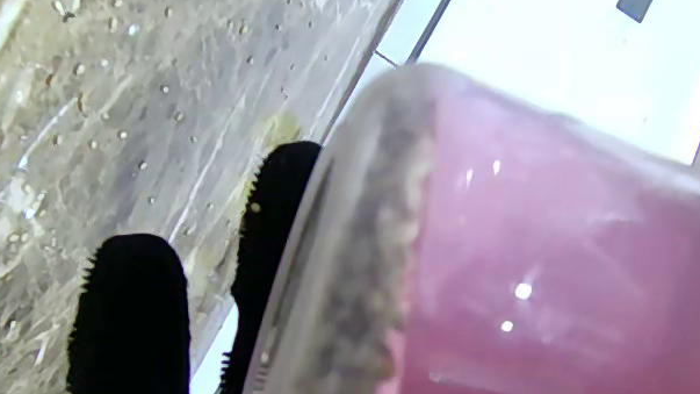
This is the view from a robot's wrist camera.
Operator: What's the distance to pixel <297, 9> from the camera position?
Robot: roughly 33.7 cm
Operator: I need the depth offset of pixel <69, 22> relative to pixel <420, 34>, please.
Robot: roughly -49.7 cm
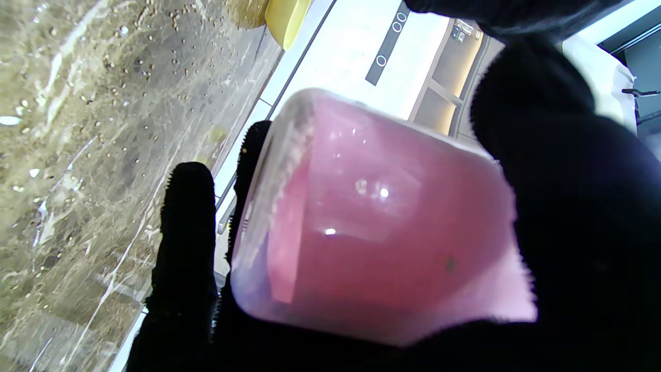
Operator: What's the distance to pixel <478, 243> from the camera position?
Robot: roughly 7.9 cm
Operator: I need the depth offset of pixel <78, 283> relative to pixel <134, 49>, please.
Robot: roughly 6.1 cm
